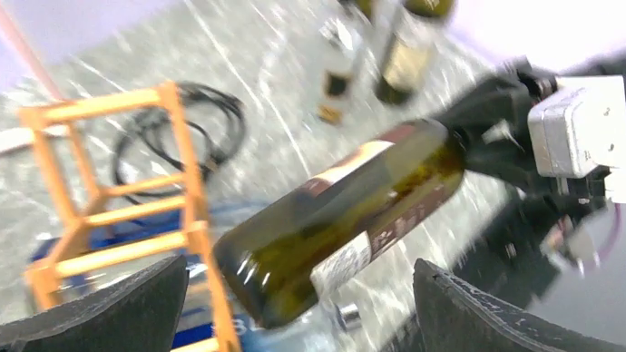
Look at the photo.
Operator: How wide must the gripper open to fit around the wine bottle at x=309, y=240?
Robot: about 6.8 cm
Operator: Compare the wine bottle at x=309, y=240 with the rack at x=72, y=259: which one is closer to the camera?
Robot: the wine bottle
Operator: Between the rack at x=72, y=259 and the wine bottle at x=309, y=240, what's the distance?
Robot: about 18.8 cm
